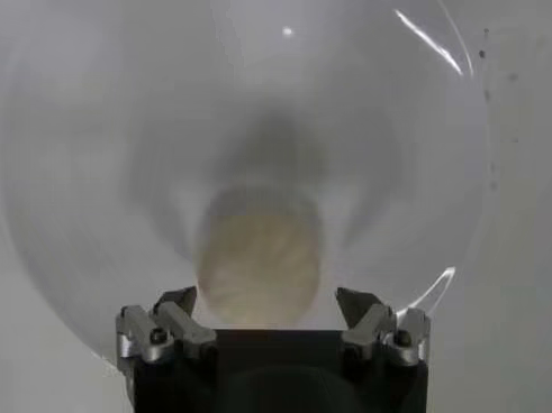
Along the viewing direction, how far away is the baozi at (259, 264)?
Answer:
25.3 cm
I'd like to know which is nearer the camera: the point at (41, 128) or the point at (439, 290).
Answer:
the point at (41, 128)
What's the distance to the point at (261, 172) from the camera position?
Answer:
25.2 cm
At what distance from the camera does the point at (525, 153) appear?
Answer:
29.2 cm
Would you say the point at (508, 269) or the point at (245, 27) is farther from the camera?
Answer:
the point at (508, 269)
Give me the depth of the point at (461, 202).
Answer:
28.2 cm
